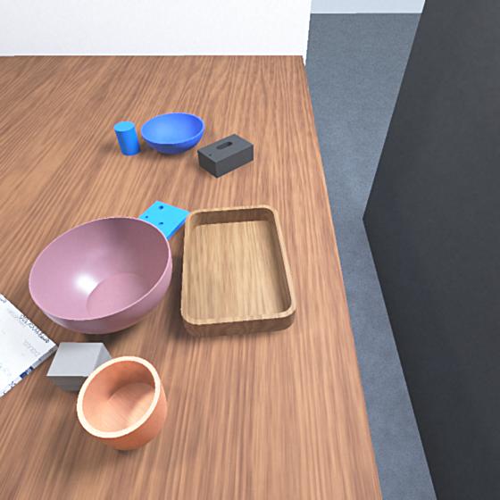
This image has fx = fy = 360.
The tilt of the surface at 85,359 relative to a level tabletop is 0°.
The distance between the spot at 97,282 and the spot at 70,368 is 15.3 cm.
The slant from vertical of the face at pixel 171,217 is 90°.
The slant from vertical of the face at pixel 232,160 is 1°.
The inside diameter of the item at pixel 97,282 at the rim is 16.7 cm.
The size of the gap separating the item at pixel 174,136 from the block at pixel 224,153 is 3.0 cm.
